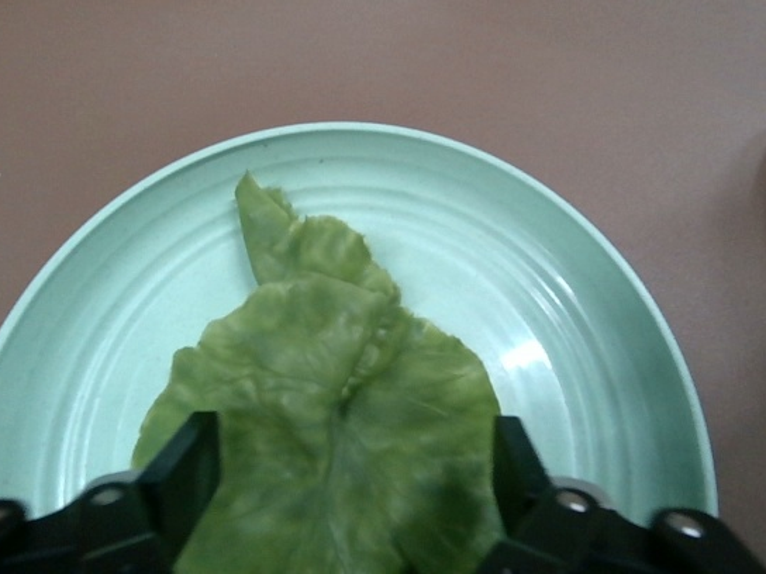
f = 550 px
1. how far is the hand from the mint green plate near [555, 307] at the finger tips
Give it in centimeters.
8 centimetres.
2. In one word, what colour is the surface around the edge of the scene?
Brown
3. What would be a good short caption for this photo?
A gripper reaches toward a leafy green on a round plate.
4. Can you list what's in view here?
There is a green lettuce-like leaf, a pale green plate, a brownish surface and two black gripper fingers.
